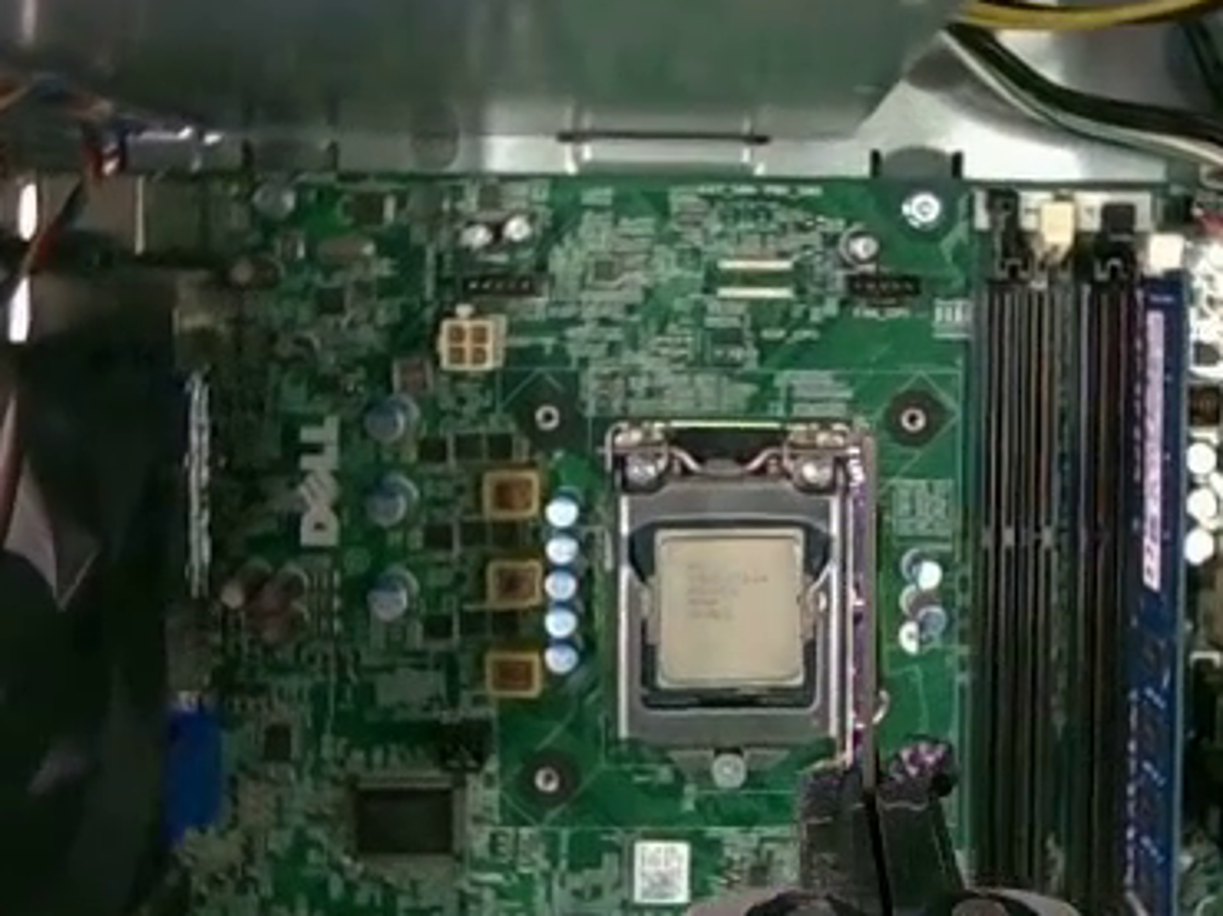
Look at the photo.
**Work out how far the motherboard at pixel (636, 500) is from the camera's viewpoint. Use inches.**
From the lens, the motherboard at pixel (636, 500) is about 10.4 in away.

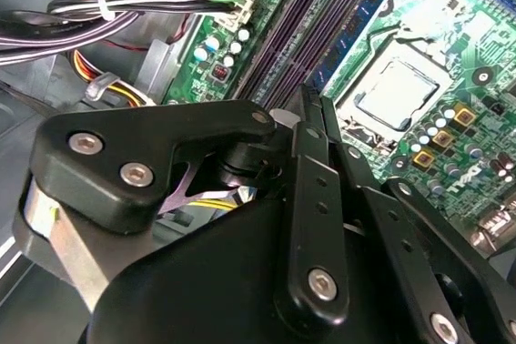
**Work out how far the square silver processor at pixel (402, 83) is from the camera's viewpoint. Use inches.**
From the lens, the square silver processor at pixel (402, 83) is about 8.3 in away.

